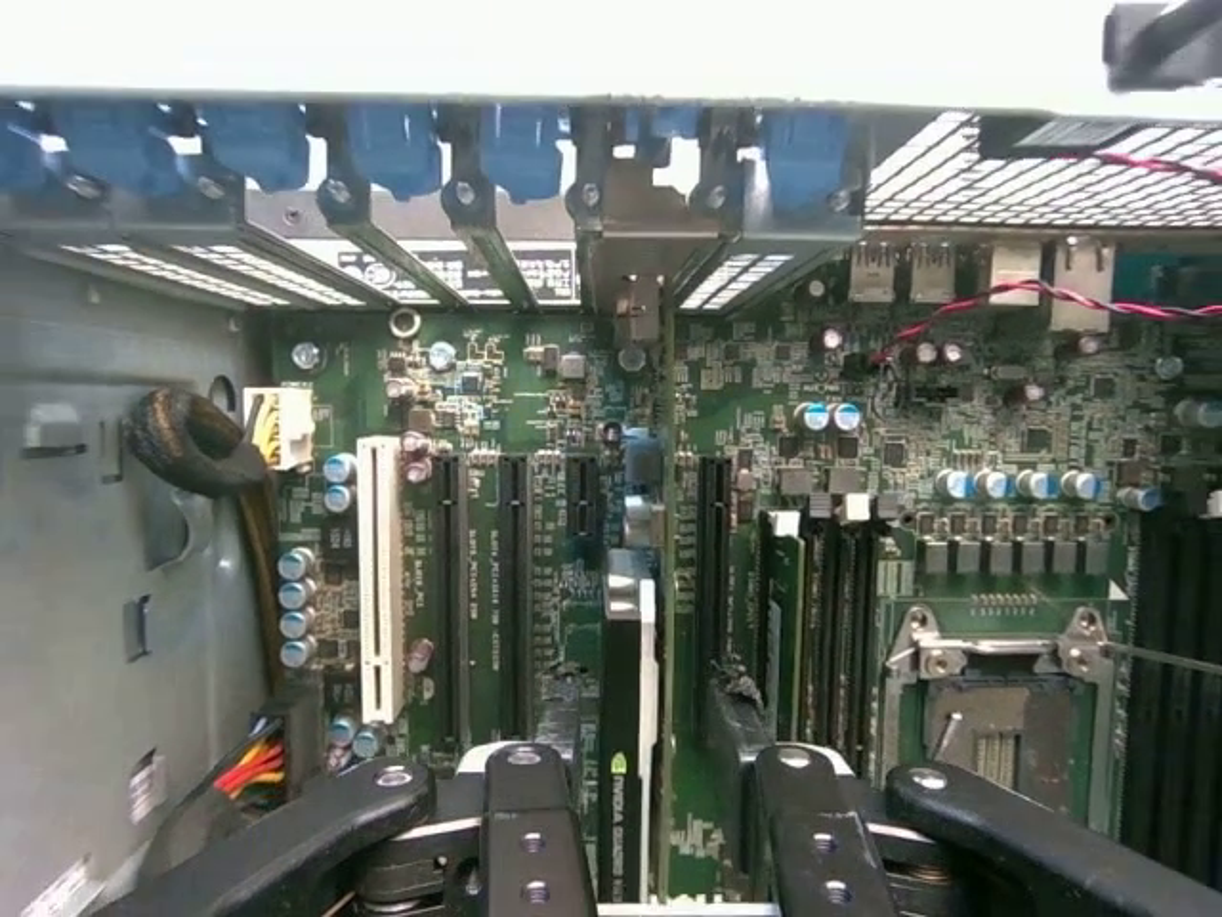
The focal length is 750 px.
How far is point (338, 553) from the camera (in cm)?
23.1
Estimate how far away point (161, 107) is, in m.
0.113
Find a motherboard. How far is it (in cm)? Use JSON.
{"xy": [655, 543], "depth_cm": 17.1}
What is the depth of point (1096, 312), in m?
0.205
